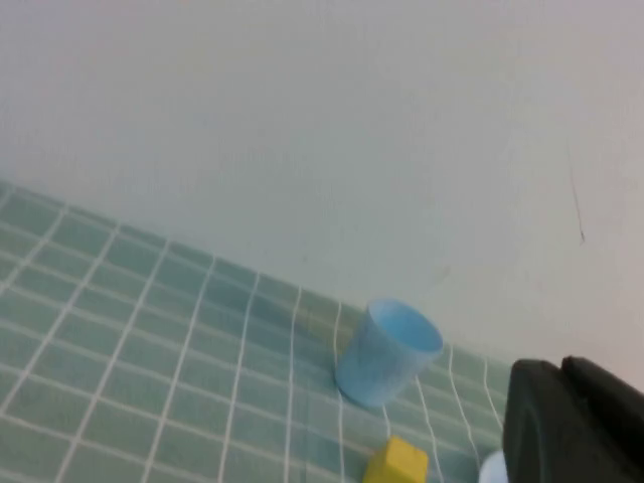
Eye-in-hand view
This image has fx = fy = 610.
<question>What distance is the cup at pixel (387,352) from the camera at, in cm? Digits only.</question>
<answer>49.9</answer>
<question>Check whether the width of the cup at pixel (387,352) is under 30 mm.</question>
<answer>No</answer>
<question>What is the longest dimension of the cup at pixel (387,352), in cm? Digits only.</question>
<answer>10.1</answer>
